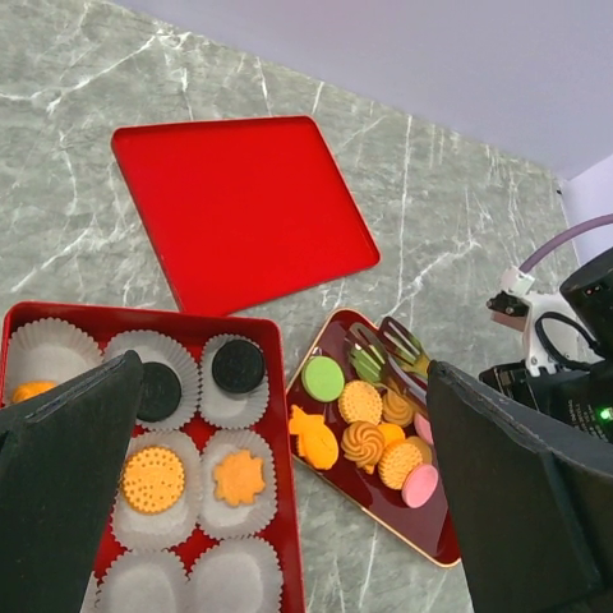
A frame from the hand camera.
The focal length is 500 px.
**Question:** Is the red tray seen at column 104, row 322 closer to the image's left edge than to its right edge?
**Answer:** Yes

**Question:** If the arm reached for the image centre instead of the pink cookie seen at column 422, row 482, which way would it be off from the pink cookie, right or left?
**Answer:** Left

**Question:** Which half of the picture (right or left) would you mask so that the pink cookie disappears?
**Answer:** Right

